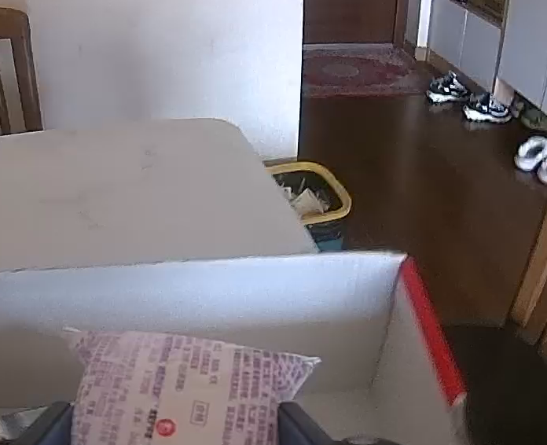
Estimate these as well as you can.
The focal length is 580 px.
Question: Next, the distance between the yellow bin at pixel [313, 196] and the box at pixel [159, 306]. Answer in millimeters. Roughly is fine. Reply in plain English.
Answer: About 1189 mm apart.

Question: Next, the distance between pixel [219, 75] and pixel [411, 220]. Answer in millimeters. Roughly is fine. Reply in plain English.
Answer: About 855 mm apart.

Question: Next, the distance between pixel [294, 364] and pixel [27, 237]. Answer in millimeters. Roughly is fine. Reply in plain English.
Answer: About 393 mm apart.

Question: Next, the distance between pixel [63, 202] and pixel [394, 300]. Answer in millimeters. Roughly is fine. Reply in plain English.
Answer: About 336 mm apart.

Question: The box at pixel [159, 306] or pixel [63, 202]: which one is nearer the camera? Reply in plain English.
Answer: The box at pixel [159, 306] is nearer the lens.

